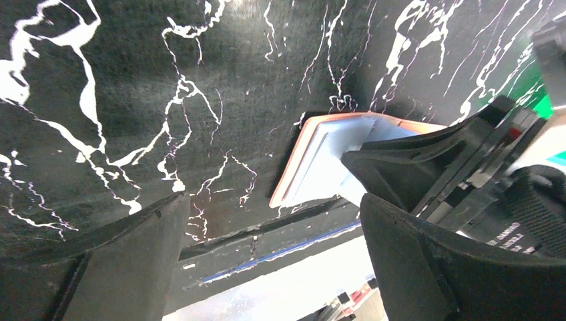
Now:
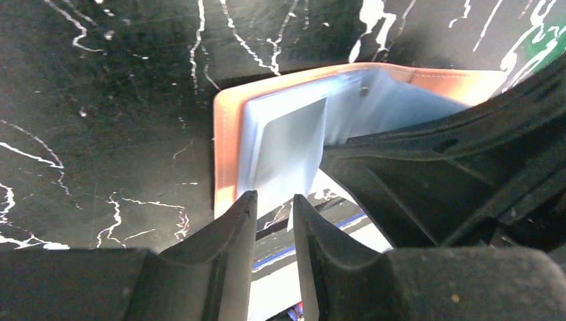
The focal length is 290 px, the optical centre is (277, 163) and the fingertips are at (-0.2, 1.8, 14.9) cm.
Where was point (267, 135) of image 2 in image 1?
[323, 141]
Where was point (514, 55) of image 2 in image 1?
[469, 103]
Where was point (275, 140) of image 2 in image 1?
[326, 145]
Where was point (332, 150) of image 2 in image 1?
[353, 153]
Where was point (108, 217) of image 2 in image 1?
[217, 168]
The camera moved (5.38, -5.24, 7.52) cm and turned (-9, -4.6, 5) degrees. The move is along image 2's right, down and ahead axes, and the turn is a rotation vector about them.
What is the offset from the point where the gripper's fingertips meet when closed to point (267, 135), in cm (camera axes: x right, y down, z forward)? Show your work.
Match in image 1: (323, 141)
Lens distortion: small
Without the rotation = (323, 141) rotated by (9, 4.6, -5) degrees = (345, 88)
Disparity in x = 345 - 267 = 78 px
Pixels from centre = 345 - 277 = 68 px
Depth = (focal length × move right - pixels from centre × move ahead) / disparity = (290 × 5.38 - 68 × 7.52) / 78 = (1560.2 - 511.36) / 78 = 1048.84 / 78 = 13.4 cm
Right of the camera = (x - centre x) × depth / focal length = (267 - 277) × 13.4 / 290 = -0.5 cm
Down from the camera = (y - centre y) × depth / focal length = (135 - 163) × 13.4 / 290 = -1.3 cm
Offset = (right, down, depth) - fingertips = (-0.5, -1.3, 13.4) - (-0.2, 1.8, 14.9) = (-0.3, -3.1, -1.5) cm
Between the fingers? no
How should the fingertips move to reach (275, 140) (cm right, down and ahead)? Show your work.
Match in image 1: (326, 145)
Lens distortion: small
Without the rotation = (326, 145) rotated by (9, 4.6, -5) degrees = (348, 92)
Disparity in x = 348 - 275 = 73 px
Pixels from centre = 348 - 277 = 71 px
Depth = (focal length × move right - pixels from centre × move ahead) / disparity = (290 × 5.38 - 71 × 7.52) / 73 = (1560.2 - 533.92) / 73 = 1026.28 / 73 = 14.1 cm
Right of the camera = (x - centre x) × depth / focal length = (275 - 277) × 14.1 / 290 = -0.1 cm
Down from the camera = (y - centre y) × depth / focal length = (140 - 163) × 14.1 / 290 = -1.1 cm
Offset = (right, down, depth) - fingertips = (-0.1, -1.1, 14.1) - (-0.2, 1.8, 14.9) = (0.1, -2.9, -0.8) cm
Between the fingers? no
